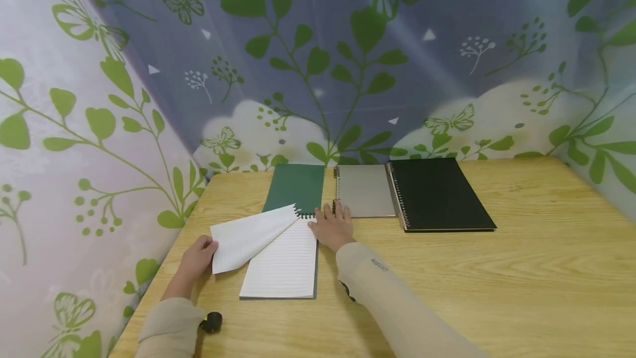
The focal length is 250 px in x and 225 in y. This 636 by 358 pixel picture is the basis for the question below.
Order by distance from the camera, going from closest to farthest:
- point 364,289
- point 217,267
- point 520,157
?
point 364,289, point 217,267, point 520,157

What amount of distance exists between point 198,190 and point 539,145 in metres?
0.933

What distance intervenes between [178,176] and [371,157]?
0.518m

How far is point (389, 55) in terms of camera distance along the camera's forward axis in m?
0.499

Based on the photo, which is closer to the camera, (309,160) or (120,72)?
(120,72)

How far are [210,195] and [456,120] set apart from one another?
697 mm

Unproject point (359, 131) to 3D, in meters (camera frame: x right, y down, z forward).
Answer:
(0.107, -0.139, 0.652)

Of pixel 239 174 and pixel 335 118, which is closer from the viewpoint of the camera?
pixel 335 118

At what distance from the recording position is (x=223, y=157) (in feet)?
2.483

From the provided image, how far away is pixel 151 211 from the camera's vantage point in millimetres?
547

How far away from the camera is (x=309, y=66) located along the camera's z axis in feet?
1.760

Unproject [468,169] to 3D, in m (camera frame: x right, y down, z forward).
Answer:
(0.406, -0.029, 0.674)

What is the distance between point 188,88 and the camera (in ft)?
2.012

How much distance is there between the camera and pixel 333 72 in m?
0.536

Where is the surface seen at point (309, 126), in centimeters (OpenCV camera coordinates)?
(-2.3, -15.2, 65.4)

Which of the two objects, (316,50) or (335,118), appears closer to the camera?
(316,50)

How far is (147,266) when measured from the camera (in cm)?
53.9

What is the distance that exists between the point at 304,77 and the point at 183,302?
1.729ft

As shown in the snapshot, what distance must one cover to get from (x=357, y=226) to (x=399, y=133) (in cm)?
29.1

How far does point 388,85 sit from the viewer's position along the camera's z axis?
544mm

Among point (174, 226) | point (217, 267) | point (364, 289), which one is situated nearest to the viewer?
point (364, 289)

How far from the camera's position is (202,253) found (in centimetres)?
51.3

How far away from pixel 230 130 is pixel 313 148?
0.238 meters
